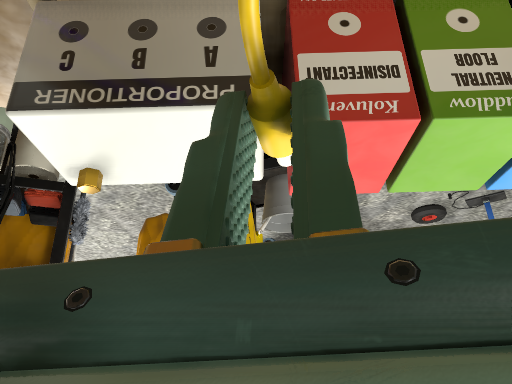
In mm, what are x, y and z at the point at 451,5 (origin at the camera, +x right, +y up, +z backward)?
(203, 193, -435)

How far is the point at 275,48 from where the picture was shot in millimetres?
521

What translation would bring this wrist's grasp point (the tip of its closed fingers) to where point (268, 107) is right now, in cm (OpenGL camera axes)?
(-0.2, -0.2, 1.4)

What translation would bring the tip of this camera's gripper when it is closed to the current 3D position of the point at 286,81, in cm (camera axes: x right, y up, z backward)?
(3.0, 10.2, -34.6)

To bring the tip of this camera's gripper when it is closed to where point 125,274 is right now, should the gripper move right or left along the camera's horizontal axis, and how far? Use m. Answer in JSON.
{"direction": "left", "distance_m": 0.028}

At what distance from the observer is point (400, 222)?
11.396 feet

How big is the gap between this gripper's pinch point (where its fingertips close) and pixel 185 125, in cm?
27.0

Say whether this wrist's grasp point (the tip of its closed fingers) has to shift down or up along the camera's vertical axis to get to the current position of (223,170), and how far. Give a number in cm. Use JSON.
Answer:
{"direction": "down", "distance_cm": 2.3}

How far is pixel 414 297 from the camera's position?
0.055 metres

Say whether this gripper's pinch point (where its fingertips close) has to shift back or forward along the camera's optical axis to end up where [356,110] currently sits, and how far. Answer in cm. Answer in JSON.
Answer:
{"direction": "forward", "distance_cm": 22.9}

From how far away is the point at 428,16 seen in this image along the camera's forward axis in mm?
429

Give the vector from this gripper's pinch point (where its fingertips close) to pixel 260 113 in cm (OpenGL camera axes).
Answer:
(-0.5, -0.3, 1.2)

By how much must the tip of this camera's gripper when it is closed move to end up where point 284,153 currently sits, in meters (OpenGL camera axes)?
(0.004, -0.015, -0.006)

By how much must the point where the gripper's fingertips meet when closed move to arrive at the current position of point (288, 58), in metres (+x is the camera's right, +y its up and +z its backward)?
(0.029, 0.117, -0.309)

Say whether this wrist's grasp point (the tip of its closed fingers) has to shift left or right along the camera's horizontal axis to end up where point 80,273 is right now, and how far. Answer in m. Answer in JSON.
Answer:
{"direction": "left", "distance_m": 0.036}

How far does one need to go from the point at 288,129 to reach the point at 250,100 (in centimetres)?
1.6

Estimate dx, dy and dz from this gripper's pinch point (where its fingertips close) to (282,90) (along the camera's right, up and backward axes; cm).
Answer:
(0.2, 0.4, 1.1)

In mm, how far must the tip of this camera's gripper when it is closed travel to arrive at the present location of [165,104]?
256

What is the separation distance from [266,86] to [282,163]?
4.8 centimetres

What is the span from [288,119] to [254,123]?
12mm
